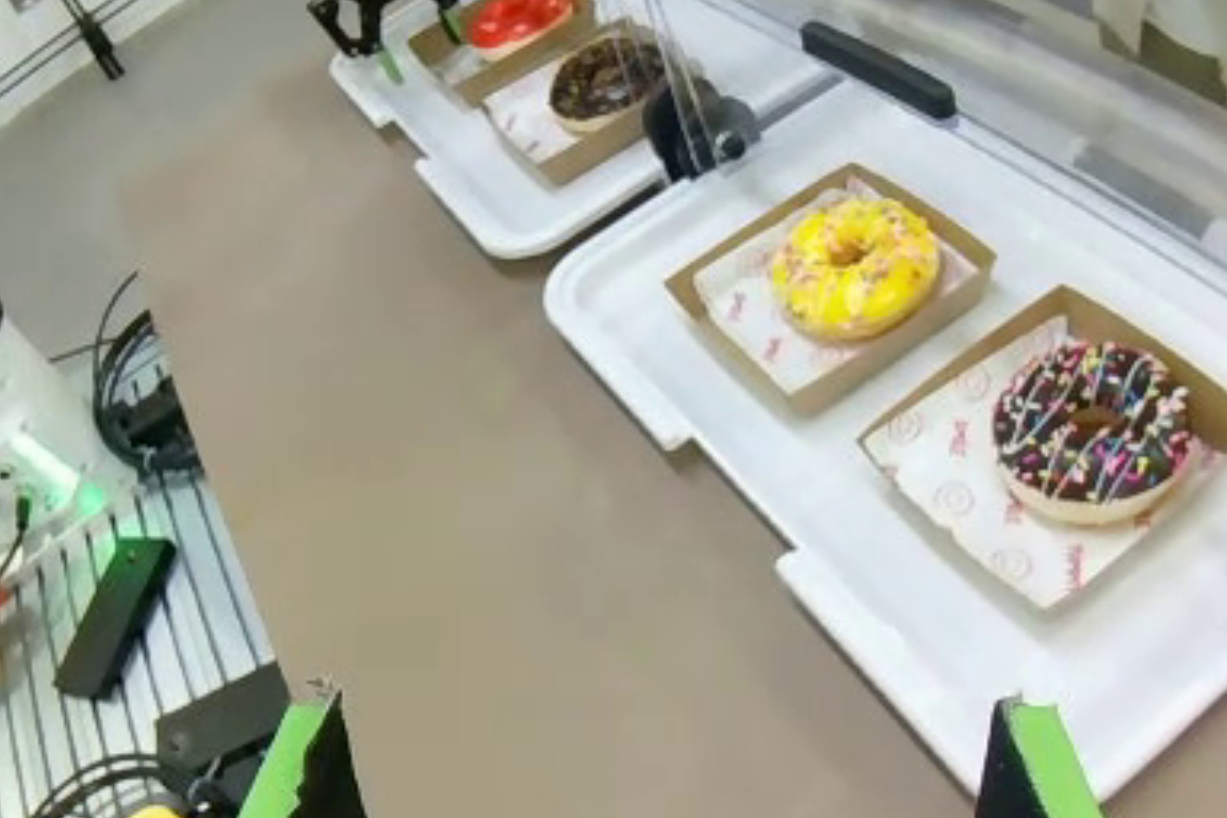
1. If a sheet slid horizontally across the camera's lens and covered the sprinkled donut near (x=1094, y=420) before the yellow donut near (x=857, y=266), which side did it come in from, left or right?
Right.
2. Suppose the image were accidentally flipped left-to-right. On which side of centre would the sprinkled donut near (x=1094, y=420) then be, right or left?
Left.
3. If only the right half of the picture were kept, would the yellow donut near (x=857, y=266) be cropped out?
No.
